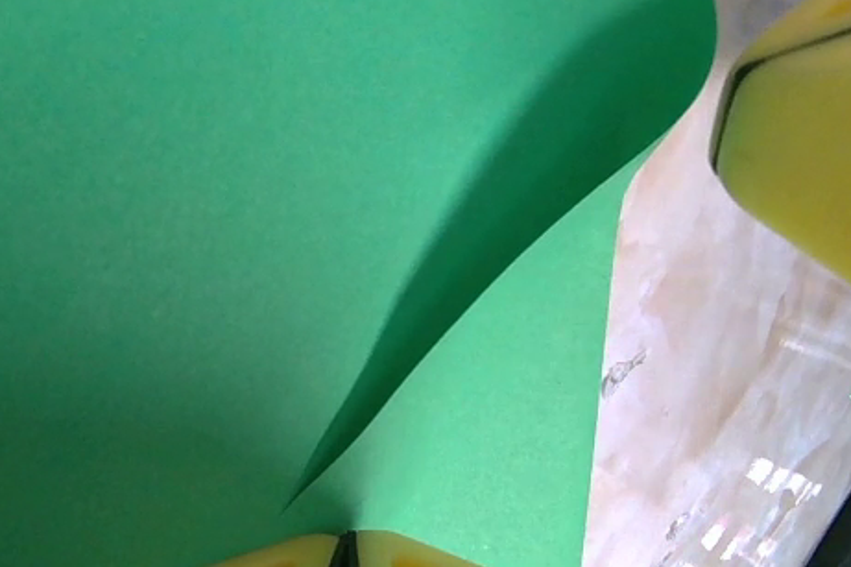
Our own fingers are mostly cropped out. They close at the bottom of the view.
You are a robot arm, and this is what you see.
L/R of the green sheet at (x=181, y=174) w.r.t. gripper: left
